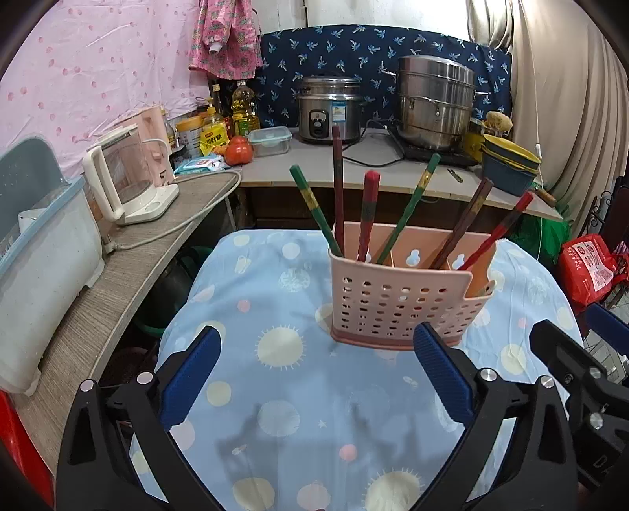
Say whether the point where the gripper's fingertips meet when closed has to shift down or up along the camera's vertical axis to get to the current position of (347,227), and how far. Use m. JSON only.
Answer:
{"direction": "up", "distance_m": 0.065}

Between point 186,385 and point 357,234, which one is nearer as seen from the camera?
point 186,385

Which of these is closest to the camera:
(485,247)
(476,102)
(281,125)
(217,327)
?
(485,247)

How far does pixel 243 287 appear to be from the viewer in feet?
1.230

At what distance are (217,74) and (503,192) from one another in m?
1.202

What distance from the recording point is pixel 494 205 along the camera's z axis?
541 millimetres

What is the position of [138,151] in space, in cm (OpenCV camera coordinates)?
(-45.4, -26.8, 45.8)

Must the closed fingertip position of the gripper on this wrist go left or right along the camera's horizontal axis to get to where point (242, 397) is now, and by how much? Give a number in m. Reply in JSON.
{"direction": "left", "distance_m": 0.088}

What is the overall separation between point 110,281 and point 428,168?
1.654 feet

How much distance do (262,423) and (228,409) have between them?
44 mm

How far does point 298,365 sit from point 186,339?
6.87 inches

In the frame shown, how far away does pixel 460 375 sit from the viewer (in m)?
0.067

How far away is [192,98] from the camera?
2.572 ft

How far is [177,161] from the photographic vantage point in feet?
2.260

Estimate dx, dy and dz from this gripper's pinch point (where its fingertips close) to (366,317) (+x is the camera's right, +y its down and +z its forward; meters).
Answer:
(0.058, 0.034, 0.130)

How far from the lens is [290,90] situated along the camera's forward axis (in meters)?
0.951

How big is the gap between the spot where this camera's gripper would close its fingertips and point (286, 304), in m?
0.232

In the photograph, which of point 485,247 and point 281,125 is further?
point 281,125

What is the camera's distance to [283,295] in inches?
14.48

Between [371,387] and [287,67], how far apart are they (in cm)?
119.8

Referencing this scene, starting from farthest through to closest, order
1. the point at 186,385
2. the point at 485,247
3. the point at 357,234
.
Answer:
the point at 357,234 > the point at 485,247 > the point at 186,385

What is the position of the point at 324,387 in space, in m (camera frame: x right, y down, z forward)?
(0.011, 0.158, 0.258)

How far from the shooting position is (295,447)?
0.202 m

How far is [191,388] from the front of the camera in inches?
2.94

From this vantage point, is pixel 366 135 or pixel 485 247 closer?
pixel 485 247

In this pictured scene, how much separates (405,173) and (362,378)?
572 mm

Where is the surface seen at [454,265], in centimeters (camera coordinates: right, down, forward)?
(17.1, 1.3, 26.2)
